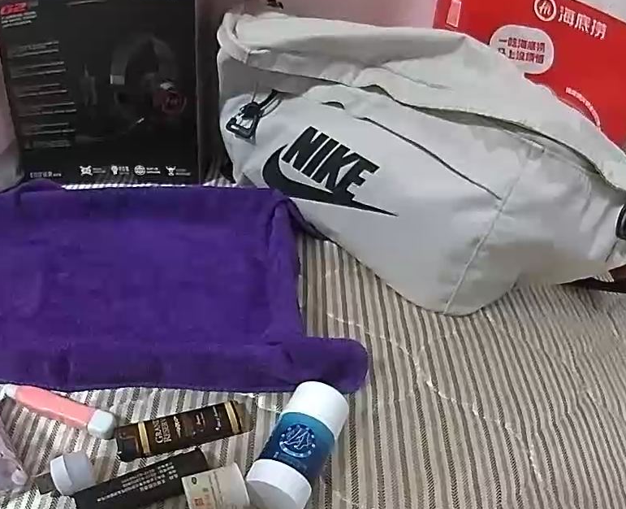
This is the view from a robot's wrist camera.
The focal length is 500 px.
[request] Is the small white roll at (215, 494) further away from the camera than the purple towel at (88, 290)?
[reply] no
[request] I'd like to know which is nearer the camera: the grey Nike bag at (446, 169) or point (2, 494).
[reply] point (2, 494)
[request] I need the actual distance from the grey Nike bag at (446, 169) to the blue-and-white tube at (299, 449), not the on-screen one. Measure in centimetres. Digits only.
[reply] 22.2
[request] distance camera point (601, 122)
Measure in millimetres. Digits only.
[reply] 480
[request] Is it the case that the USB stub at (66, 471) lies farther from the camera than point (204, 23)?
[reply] no
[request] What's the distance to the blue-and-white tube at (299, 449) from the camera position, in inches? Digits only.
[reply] 9.7
